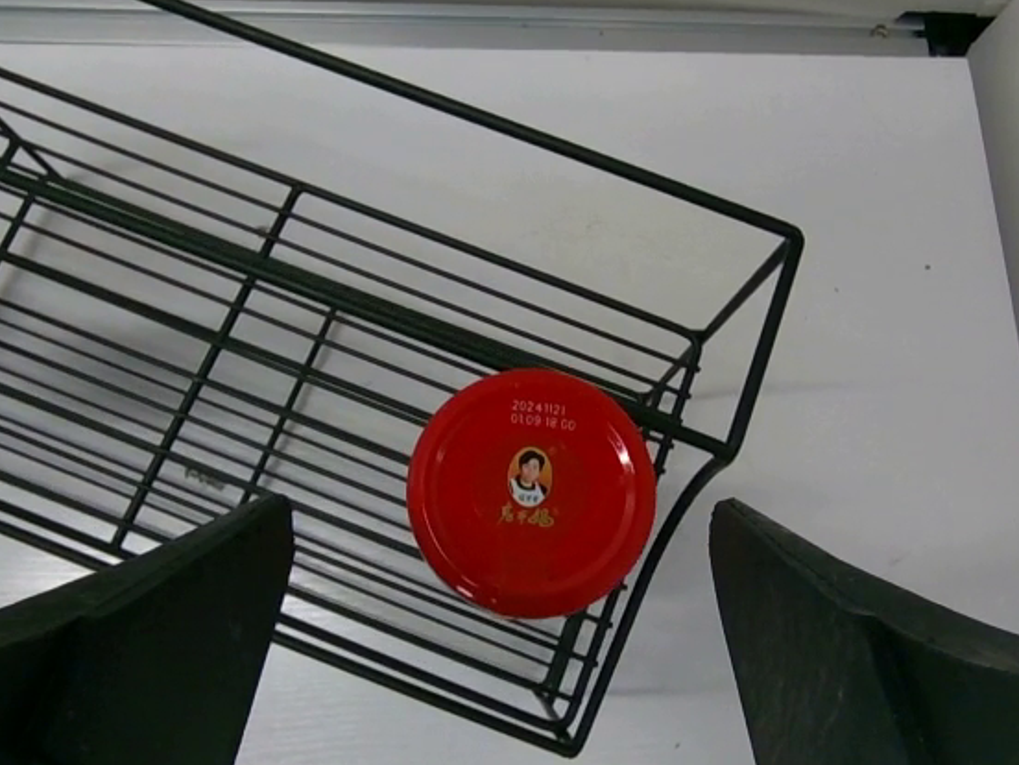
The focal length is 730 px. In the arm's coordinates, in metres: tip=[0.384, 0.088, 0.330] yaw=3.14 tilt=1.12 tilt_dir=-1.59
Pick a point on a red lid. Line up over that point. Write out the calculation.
Red lid: at (532, 483)
Where the gripper would land: (499, 532)
Offset right in the image: about 0.009 m
Offset up in the image: about 0.013 m
Image right, in the arm's axes = (cos(yaw), sin(yaw)) = (cos(3.14), sin(3.14)) = (-1.000, 0.002)
Image up, in the arm's axes = (-sin(yaw), cos(yaw)) = (-0.002, -1.000)
Move = offset right * image right + offset up * image up = 0.009 * (-1.000, 0.002) + 0.013 * (-0.002, -1.000) = (-0.009, -0.013) m
Target = tip + move = (0.384, 0.088) + (-0.009, -0.013) = (0.375, 0.075) m
Length of the move = sqrt((-0.009)^2 + (-0.013)^2) = 0.016 m
Lined up to begin with (within 0.02 m)? 0.016 < 0.02, so yes
